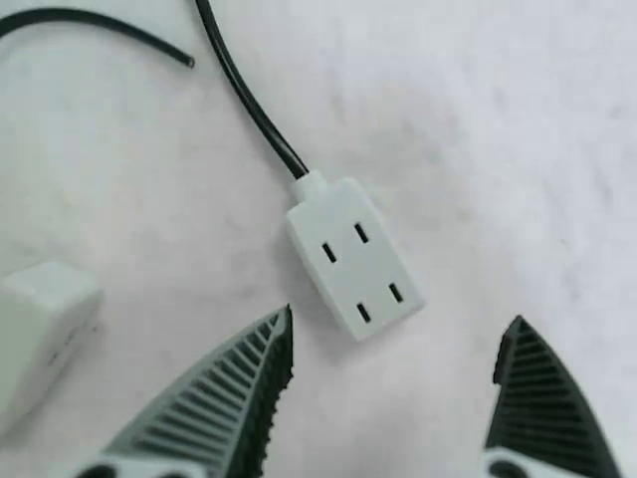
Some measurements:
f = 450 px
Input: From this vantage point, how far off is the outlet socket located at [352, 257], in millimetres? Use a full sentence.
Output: Relative to the camera, the outlet socket located at [352, 257] sits at a depth of 147 millimetres.
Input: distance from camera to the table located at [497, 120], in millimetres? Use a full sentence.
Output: The estimated depth of the table located at [497, 120] from the camera is 146 millimetres.
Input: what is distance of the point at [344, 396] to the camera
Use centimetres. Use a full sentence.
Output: The estimated depth of the point at [344, 396] from the camera is 15.4 centimetres.
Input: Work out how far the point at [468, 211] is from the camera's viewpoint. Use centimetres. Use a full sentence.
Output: The z-distance from the camera to the point at [468, 211] is 14.8 centimetres.
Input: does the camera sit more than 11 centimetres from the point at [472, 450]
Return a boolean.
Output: True
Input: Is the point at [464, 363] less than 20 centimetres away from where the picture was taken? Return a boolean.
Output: True
